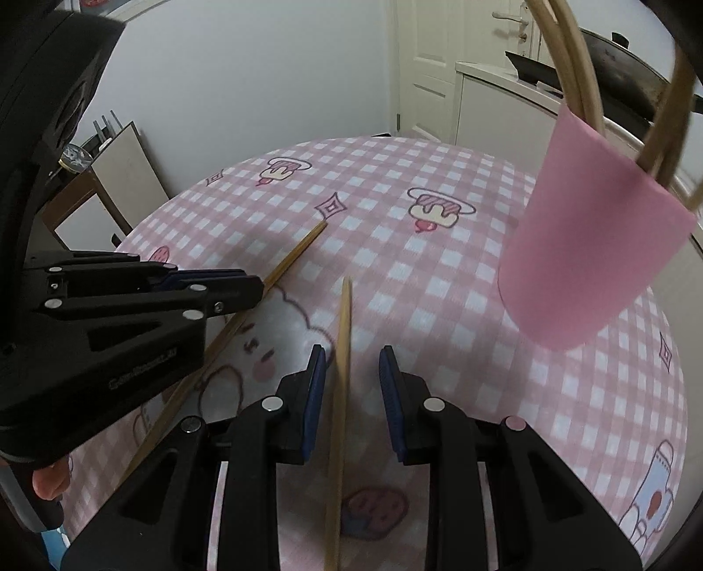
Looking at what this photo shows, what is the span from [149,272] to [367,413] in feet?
0.403

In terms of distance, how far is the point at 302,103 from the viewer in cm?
118.5

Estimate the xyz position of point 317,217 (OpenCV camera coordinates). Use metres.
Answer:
(-0.023, -0.050, 0.193)

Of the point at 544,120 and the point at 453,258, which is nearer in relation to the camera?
the point at 453,258

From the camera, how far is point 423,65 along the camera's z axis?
36.82 inches

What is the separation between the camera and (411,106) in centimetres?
119.9

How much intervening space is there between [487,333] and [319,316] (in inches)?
3.58

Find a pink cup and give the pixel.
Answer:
[589, 245]

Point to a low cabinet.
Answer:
(105, 188)

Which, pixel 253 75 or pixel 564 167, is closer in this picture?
pixel 564 167

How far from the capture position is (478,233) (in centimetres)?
17.1

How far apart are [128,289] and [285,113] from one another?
1449mm

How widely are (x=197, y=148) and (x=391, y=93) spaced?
1113 mm

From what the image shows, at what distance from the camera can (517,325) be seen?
130mm

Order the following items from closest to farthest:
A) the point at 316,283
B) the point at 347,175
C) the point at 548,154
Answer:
1. the point at 548,154
2. the point at 316,283
3. the point at 347,175

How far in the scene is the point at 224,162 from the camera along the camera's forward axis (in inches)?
49.58

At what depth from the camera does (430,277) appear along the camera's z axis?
0.504 feet

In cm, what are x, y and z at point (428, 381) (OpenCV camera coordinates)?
(3.7, 4.5, 11.9)

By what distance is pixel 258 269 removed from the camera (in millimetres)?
169
